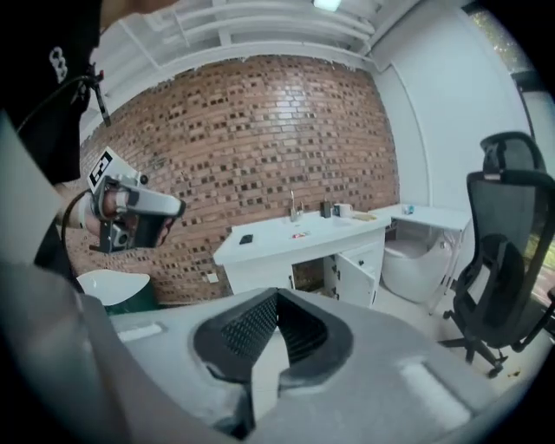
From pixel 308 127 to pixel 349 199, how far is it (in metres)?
0.737

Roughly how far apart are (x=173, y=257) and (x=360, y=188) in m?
1.871

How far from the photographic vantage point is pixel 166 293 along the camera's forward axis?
1063 millimetres

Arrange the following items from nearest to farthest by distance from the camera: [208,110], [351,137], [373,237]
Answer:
[373,237], [208,110], [351,137]

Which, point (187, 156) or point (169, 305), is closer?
point (187, 156)

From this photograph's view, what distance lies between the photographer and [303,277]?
109.7cm

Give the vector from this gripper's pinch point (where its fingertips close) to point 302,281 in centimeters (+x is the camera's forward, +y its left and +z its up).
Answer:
(99.7, -22.3, -47.2)

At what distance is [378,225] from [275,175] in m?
0.797

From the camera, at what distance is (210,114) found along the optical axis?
0.825 metres

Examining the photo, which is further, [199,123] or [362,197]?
[362,197]

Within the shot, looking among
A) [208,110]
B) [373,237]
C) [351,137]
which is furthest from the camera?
[351,137]

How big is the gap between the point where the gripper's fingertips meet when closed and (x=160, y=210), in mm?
155

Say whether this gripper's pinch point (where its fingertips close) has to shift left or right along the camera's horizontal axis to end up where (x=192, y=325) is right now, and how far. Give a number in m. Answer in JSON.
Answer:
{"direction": "left", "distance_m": 0.032}

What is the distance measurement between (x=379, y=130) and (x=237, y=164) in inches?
59.91

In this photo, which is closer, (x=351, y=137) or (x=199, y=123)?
(x=199, y=123)

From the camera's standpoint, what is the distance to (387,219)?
0.655 metres

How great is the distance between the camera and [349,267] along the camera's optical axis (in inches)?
23.91

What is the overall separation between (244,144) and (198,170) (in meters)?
0.416

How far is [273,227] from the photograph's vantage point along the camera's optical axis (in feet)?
3.273

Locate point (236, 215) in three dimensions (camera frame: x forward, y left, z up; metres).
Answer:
(1.023, 0.332, 0.055)

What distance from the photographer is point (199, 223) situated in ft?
3.252

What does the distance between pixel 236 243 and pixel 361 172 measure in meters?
1.258

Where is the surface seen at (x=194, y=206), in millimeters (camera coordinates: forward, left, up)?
(960, 673, 126)

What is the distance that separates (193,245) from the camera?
3.340 feet

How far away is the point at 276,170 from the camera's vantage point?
3.271 feet

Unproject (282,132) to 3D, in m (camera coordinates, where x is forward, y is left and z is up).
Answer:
(0.941, -0.035, 0.728)

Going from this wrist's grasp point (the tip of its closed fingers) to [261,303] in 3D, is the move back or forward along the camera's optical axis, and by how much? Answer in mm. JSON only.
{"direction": "back", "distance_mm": 20}
